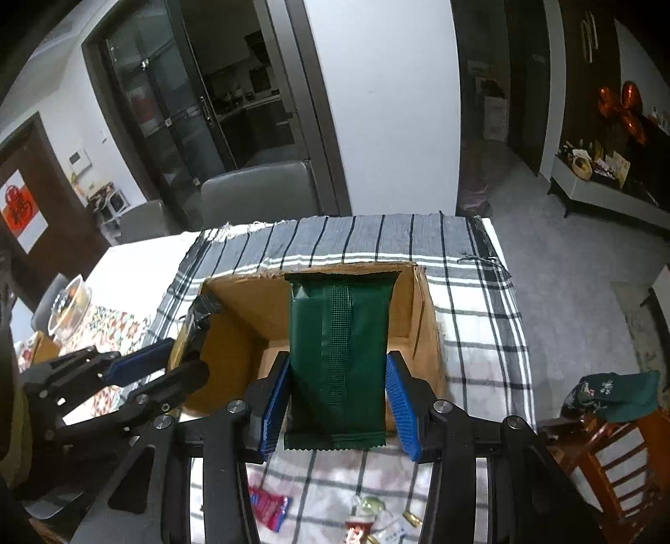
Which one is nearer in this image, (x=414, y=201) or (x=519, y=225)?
(x=414, y=201)

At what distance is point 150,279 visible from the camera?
0.570 meters

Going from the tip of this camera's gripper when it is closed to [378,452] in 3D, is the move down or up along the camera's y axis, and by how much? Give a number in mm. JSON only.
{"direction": "down", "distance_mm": 154}

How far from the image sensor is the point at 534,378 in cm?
85.4

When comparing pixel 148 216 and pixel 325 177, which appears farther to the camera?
pixel 325 177

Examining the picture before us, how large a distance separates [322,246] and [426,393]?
0.438 metres

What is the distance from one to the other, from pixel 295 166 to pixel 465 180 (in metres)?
1.353

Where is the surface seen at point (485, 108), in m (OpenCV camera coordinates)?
(1.716, -2.119, 2.114)

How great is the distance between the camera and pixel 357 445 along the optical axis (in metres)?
0.106

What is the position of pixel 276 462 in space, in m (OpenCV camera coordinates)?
(-0.079, 0.218, 0.263)

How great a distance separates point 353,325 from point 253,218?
1.979 feet

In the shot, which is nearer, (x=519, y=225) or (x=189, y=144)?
(x=189, y=144)

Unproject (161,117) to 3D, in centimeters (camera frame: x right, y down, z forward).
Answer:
(-116.3, -111.8, 109.9)

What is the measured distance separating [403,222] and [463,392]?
1.127ft

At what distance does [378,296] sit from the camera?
0.115 m

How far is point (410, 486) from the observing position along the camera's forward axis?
22.0 centimetres

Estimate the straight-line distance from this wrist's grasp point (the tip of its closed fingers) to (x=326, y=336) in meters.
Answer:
0.026

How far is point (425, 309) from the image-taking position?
0.205 metres

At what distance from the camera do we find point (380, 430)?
0.355ft

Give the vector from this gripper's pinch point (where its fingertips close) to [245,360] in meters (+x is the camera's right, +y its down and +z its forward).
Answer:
(-0.131, 0.064, 0.204)

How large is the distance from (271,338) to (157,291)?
0.399m

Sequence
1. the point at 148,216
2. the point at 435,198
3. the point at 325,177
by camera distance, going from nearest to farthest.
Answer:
1. the point at 148,216
2. the point at 435,198
3. the point at 325,177

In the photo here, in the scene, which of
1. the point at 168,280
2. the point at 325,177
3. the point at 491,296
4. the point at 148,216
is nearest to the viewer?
the point at 491,296

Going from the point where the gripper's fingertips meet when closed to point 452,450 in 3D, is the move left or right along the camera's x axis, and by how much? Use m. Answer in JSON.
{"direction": "right", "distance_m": 0.030}

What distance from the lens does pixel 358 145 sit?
110.7cm

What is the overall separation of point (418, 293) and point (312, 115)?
1250 millimetres

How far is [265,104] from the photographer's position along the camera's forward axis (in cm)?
250.4
